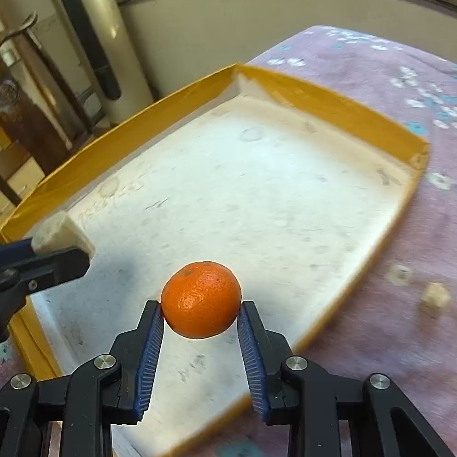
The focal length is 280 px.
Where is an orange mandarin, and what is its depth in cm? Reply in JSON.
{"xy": [202, 299], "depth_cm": 10.7}
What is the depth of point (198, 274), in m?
0.114
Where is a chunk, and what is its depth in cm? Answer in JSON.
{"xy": [56, 235], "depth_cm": 14.3}
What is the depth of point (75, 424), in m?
0.051
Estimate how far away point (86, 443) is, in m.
0.046
